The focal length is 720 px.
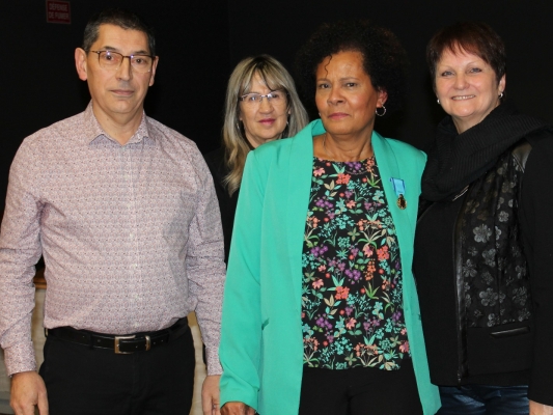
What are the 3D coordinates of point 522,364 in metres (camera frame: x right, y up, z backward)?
(0.71, -0.45, -2.06)

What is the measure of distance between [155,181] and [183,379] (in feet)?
2.32

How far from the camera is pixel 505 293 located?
81.0 inches

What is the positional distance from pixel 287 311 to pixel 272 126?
1187 mm

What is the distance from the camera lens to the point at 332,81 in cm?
231

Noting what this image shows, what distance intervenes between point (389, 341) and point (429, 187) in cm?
50

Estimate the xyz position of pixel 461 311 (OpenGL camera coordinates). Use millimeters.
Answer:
(541, -305, -2096)

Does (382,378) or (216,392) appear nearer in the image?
(382,378)

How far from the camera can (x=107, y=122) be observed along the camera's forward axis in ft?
8.11

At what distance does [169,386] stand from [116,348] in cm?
24

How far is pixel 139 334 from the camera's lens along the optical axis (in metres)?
2.43

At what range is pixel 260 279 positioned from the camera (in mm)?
2247

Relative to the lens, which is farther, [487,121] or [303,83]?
[303,83]

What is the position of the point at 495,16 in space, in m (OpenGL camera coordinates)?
(2.76, 2.42, -9.03)

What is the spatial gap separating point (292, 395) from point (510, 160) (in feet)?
3.10

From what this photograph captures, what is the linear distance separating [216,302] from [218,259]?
6.2 inches

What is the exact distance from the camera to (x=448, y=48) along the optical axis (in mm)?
2219

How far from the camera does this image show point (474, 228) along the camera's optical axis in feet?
6.77

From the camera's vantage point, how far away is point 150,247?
2420 millimetres

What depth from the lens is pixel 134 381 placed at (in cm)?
239
